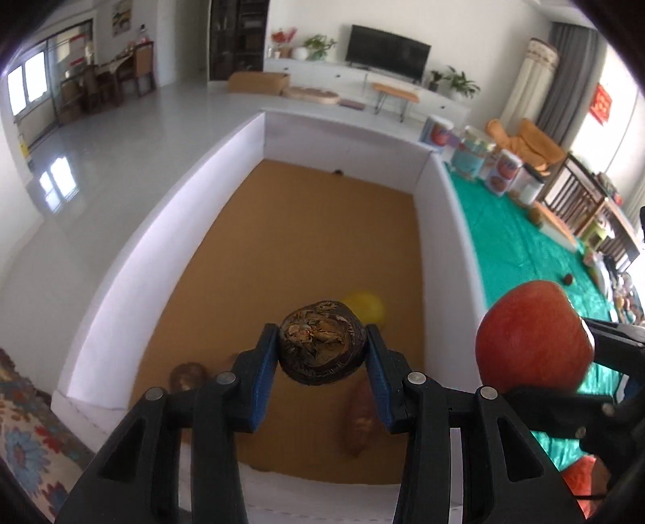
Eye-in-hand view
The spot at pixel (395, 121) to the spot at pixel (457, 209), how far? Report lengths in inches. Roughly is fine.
Around 94in, point to point.
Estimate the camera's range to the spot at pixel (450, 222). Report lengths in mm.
Maybe 254mm.
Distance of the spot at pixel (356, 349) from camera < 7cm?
no
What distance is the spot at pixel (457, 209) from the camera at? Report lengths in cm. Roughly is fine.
Around 25cm.
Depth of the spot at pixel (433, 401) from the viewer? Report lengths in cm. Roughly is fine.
7cm or so.
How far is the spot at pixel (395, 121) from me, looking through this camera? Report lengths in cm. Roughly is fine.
211cm, roughly.
